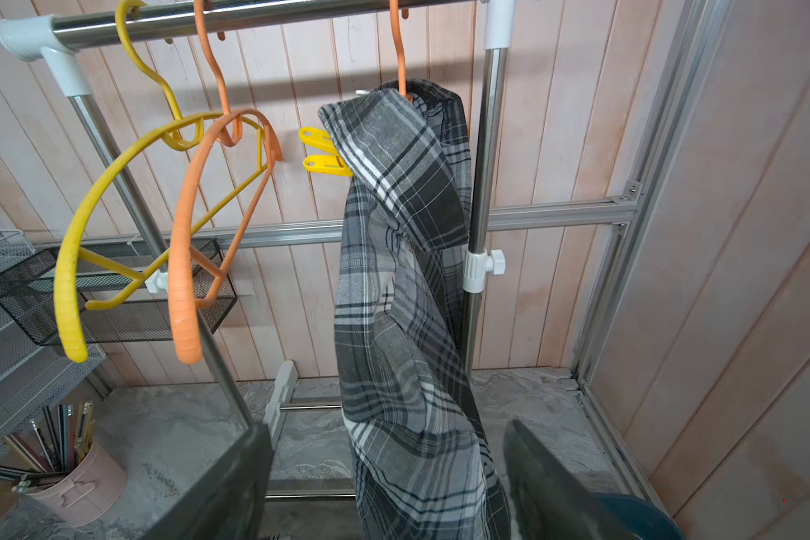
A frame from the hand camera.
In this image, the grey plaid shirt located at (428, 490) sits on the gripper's right.
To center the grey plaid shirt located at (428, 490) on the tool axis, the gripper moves 3 cm right and 13 cm down.
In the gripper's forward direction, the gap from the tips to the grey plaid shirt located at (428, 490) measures 6 cm.
